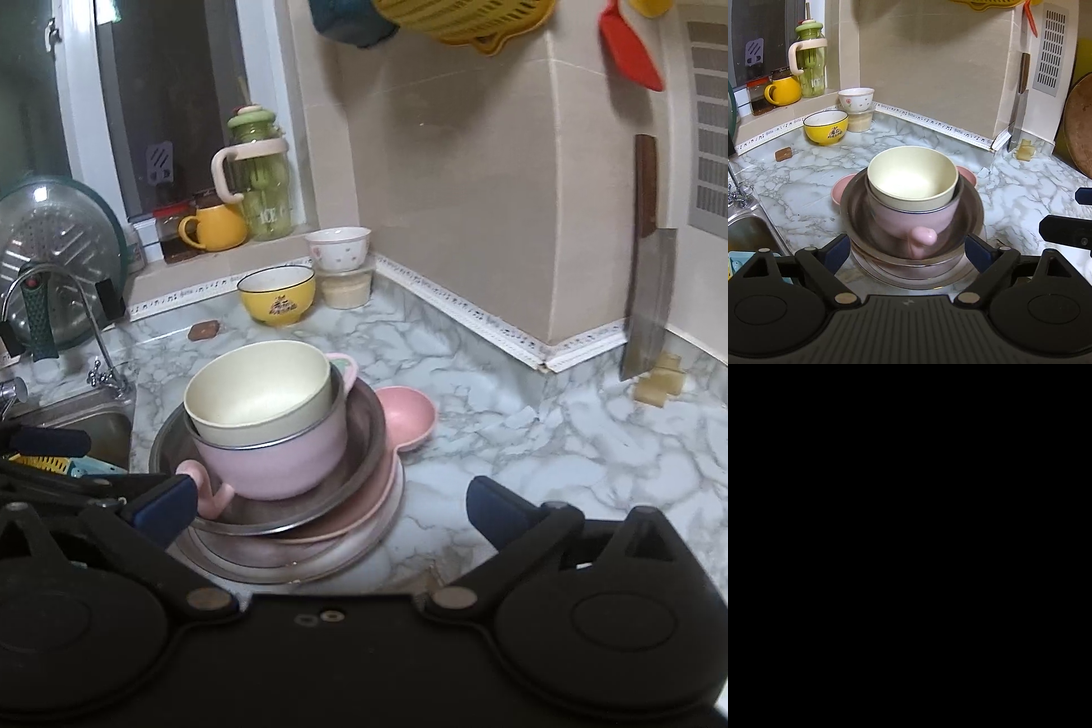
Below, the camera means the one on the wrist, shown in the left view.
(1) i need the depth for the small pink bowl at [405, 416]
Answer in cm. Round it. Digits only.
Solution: 37
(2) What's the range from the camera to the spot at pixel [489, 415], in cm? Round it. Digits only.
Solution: 44
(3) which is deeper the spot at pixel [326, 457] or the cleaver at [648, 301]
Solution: cleaver at [648, 301]
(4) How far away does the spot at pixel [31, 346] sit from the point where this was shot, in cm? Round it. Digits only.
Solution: 56
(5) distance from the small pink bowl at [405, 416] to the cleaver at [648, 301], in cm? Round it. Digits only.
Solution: 35
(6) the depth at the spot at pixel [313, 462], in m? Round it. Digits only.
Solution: 0.28
